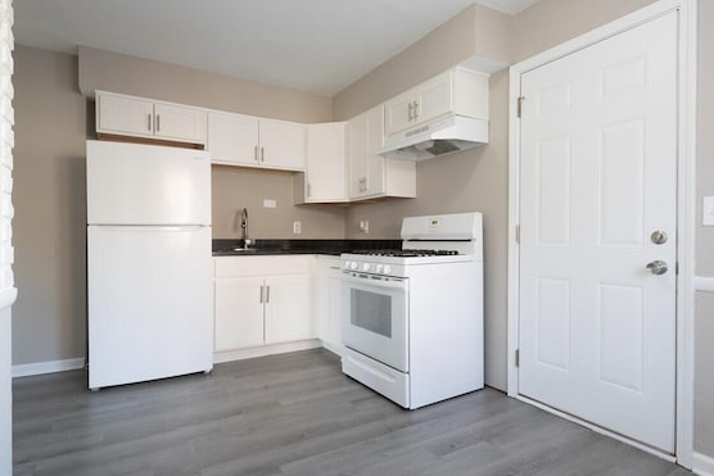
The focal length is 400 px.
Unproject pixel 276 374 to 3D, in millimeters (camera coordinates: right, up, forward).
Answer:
(-601, -1014, 2962)

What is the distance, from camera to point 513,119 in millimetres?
2609

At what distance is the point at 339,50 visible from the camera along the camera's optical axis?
10.6 feet

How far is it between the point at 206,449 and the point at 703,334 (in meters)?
2.31

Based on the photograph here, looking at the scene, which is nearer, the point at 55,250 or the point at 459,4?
the point at 459,4

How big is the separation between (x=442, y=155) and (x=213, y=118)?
1.96m

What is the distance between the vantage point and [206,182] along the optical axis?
2.91 metres

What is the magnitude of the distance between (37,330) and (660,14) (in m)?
4.36

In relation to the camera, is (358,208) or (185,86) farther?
(358,208)

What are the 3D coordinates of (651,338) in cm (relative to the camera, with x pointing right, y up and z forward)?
(141, -48, 198)

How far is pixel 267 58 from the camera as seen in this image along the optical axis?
330 cm

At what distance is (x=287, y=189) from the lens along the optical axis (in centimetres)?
413

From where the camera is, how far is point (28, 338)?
117 inches

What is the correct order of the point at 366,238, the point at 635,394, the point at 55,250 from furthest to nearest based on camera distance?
the point at 366,238, the point at 55,250, the point at 635,394

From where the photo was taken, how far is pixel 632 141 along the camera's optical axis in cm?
205

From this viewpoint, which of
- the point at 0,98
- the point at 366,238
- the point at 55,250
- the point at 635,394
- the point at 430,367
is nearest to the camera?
the point at 0,98

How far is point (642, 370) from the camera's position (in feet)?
6.58

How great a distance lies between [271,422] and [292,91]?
304cm

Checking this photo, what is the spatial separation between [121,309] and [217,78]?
2126 mm

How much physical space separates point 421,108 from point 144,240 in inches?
84.4

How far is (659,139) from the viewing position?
1948mm

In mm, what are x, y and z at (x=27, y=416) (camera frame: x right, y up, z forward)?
(-1885, -1020, 2219)

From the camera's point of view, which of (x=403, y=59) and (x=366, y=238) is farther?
(x=366, y=238)
